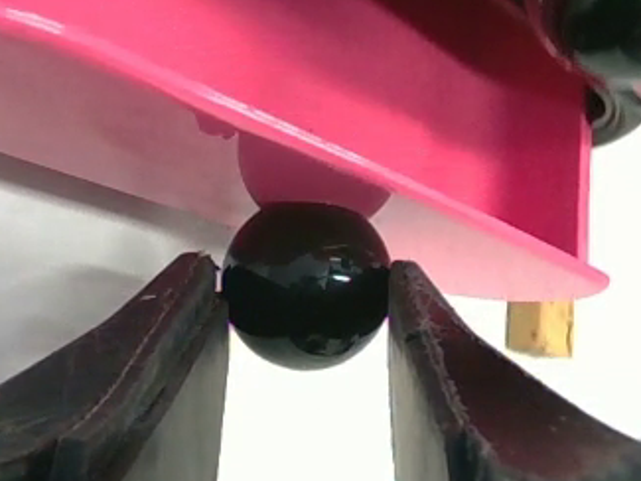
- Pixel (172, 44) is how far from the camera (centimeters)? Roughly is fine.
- Pixel (172, 44) sits about 16 cm away.
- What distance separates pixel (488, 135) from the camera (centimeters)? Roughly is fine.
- Depth: 22 cm.
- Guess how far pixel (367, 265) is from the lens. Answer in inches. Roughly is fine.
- Close to 6 in.
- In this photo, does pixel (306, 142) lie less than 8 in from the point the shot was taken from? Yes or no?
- yes
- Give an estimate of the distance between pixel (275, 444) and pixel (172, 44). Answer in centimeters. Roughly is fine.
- Somewhere around 9 cm.
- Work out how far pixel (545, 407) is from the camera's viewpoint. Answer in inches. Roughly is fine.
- It's roughly 3 in from the lens.
